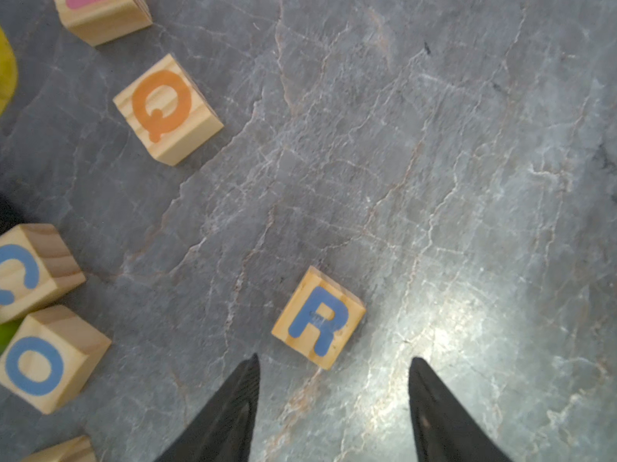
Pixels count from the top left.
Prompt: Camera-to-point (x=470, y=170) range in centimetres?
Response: 11.5

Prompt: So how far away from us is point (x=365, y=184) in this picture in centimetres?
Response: 11.9

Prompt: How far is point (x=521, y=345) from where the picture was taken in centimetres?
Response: 11.7

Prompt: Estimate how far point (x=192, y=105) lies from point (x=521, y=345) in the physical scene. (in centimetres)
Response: 17.9

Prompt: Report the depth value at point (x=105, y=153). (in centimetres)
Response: 12.6

